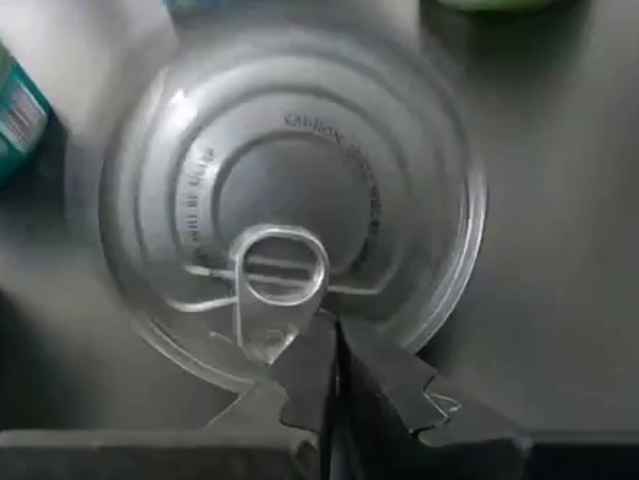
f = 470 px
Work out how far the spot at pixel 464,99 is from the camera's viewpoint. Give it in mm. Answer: I'd say 182 mm.
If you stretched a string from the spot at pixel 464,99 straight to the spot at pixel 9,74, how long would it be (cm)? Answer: My estimate is 19.8 cm.
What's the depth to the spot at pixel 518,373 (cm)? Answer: I'd say 12.2 cm.
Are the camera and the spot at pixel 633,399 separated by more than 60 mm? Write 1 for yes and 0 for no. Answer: 1
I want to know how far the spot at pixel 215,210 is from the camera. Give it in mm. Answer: That's 128 mm.
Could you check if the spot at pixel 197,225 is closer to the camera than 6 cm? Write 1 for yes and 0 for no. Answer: 0
